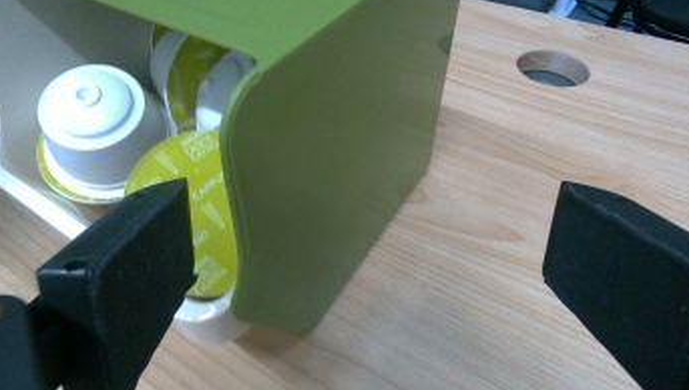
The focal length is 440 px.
Query: how far the surface at (633, 196) from the white capsule located at (89, 119)
Result: 10.2 in
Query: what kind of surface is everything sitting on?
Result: a light wood-grain tabletop
Query: From where this photo was taken, how far away is the surface at (595, 169)?
Result: 9.8 in
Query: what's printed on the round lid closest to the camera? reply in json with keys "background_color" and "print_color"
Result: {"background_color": "yellow-green", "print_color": "white"}
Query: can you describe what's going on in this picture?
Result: an open green box with several white capsules with yellow-green lids sits on a light wood-look table. two dark gripper fingers reach in from the left and right sides, and there's a round hole in the tabletop near the top right.
